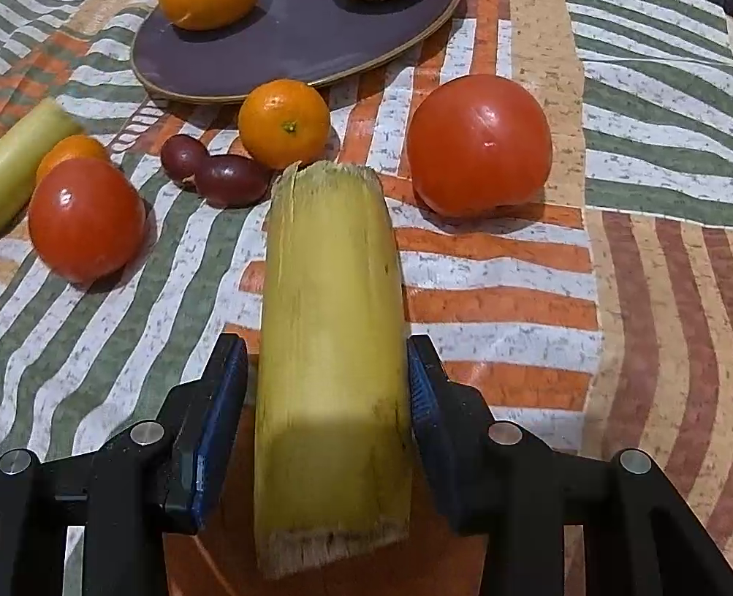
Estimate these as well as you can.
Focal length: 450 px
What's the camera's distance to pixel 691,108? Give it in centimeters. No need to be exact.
Somewhere near 15 centimeters.
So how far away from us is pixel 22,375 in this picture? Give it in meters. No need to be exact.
0.11 meters or so.
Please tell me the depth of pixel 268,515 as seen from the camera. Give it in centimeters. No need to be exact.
9 centimeters.
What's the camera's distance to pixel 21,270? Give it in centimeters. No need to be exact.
Depth: 14 centimeters.
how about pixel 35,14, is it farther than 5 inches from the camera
Yes.
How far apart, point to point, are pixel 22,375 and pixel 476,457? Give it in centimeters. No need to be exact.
Best guess: 13 centimeters.
